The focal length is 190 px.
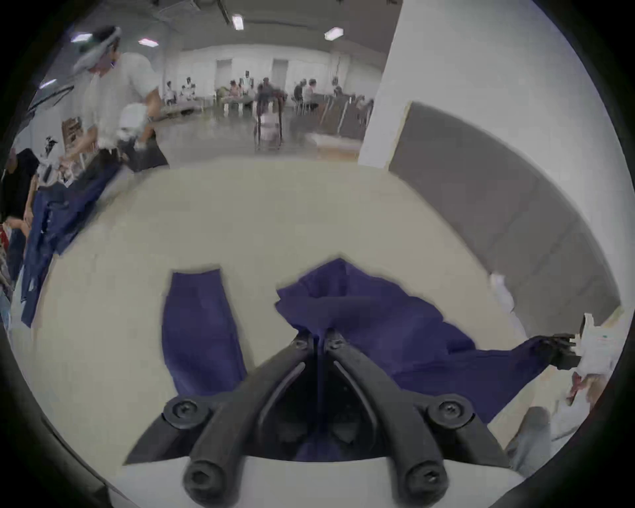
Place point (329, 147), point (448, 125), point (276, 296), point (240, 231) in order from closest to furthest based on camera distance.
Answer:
point (276, 296) < point (240, 231) < point (448, 125) < point (329, 147)

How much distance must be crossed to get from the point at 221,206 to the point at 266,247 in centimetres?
19.9

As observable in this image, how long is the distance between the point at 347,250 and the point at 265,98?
269.8cm

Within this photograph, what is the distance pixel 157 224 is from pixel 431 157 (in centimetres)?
92.7

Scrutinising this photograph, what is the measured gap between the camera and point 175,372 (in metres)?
0.160

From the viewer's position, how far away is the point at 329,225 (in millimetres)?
448

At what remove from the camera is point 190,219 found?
38.5 centimetres

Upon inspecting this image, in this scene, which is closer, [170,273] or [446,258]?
[170,273]

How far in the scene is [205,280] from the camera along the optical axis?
283 millimetres

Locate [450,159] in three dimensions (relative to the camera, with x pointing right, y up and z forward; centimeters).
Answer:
(47.3, 34.1, 50.7)

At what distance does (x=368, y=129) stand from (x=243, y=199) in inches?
43.33

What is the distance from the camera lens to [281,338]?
252 millimetres

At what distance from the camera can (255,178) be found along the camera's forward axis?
569 millimetres

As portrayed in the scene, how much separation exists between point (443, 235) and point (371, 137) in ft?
3.000

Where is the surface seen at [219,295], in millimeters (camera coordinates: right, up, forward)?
(-157, -66, 270)

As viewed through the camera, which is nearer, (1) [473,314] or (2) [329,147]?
(1) [473,314]

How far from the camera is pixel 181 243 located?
33.0 cm

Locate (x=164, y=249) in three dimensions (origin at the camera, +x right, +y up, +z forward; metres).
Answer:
(-0.321, 0.010, 0.309)

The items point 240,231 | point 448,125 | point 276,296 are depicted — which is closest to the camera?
point 276,296

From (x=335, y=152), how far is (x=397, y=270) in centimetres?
284.5

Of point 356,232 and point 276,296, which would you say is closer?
point 276,296

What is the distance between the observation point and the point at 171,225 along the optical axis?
1.181 feet

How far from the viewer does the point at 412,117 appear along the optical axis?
60.6 cm
